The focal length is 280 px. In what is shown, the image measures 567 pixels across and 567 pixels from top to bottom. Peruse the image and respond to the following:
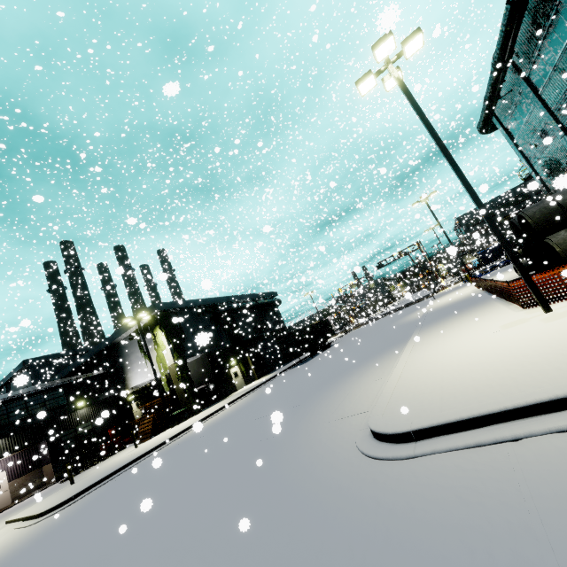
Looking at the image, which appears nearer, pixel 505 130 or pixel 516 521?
pixel 516 521

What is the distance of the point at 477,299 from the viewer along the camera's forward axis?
1762 cm

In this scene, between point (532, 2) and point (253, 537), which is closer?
point (253, 537)

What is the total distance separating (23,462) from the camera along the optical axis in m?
23.6

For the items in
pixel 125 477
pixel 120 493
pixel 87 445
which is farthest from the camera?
pixel 87 445

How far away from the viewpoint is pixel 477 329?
10047 mm

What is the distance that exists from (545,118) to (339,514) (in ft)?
94.5

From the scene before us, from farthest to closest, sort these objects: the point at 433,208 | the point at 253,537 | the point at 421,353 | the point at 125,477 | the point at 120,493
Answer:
the point at 125,477, the point at 120,493, the point at 421,353, the point at 433,208, the point at 253,537

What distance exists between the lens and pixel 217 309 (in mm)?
33250

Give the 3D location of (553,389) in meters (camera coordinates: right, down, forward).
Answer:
(3.97, 1.56, 4.17)

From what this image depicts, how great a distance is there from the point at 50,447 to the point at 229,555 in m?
28.7

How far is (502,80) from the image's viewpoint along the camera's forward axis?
68.6 feet

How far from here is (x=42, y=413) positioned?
602 cm

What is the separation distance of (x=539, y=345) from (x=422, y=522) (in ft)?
16.5

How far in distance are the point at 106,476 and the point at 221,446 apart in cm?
829

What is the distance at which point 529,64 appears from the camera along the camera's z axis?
19312mm

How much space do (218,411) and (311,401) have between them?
12.8m

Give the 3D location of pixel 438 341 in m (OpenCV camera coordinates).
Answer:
(5.96, 2.24, 10.92)

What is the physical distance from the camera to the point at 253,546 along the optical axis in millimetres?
4230

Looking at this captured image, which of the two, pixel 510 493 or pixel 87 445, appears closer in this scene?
pixel 510 493

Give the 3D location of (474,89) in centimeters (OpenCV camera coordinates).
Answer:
(304, -310, 452)

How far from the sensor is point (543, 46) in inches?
688

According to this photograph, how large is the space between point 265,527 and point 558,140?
29913 millimetres
